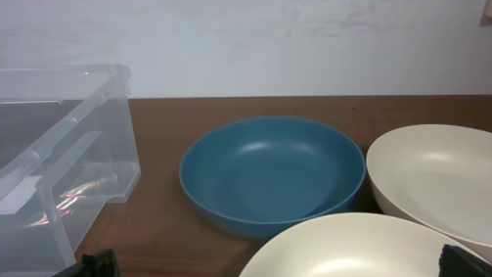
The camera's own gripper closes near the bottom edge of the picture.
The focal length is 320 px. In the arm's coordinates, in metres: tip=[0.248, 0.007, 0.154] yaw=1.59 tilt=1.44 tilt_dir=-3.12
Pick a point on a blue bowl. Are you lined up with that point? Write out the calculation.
Blue bowl: pixel (272, 169)
Where the gripper would land if lowered vertically: below the picture
Offset right in the picture ≈ -0.004 m
Offset up in the picture ≈ 0.272 m
Picture right, in the arm's axes = (cos(yaw), sin(yaw)) = (cos(1.59), sin(1.59)) = (-0.019, 1.000)
Picture up, in the arm's axes = (-sin(yaw), cos(yaw)) = (-1.000, -0.019)
Move = offset right × picture right + offset up × picture up = -0.004 × (-0.019, 1.000) + 0.272 × (-1.000, -0.019) = (-0.272, -0.009) m
Target = tip + move = (0.248, 0.007) + (-0.272, -0.009) = (-0.024, -0.002) m
Distance to move = √((-0.272)² + (-0.009)²) = 0.272 m
Lined up (within 0.02 m)? 0.272 ≥ 0.02, so no
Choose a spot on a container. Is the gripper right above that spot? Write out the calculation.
Container: pixel (51, 161)
Where the gripper would land if lowered vertically: below the picture
Offset right in the picture ≈ -0.180 m
Offset up in the picture ≈ 0.147 m
Picture right, in the arm's axes = (cos(yaw), sin(yaw)) = (cos(1.59), sin(1.59)) = (-0.019, 1.000)
Picture up, in the arm's axes = (-sin(yaw), cos(yaw)) = (-1.000, -0.019)
Move = offset right × picture right + offset up × picture up = -0.180 × (-0.019, 1.000) + 0.147 × (-1.000, -0.019) = (-0.144, -0.183) m
Target = tip + move = (0.248, 0.007) + (-0.144, -0.183) = (0.104, -0.176) m
Distance to move = √((-0.144)² + (-0.183)²) = 0.233 m
Lined up (within 0.02 m)? 0.233 ≥ 0.02, so no
